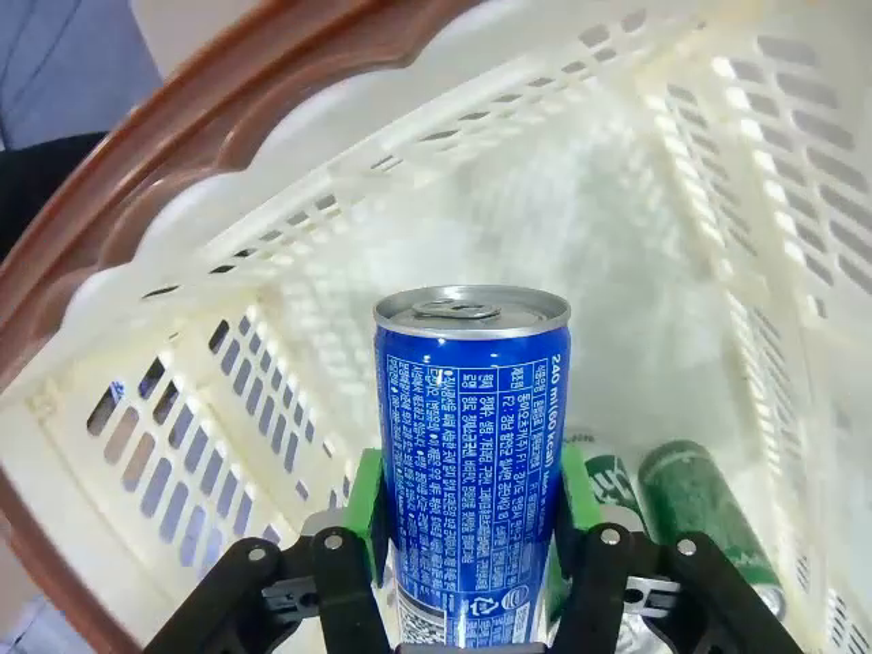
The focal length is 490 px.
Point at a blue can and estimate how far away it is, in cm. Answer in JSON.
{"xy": [473, 462], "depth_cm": 10.9}
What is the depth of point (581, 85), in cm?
20.7
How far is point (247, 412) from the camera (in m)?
0.22
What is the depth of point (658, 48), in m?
0.16
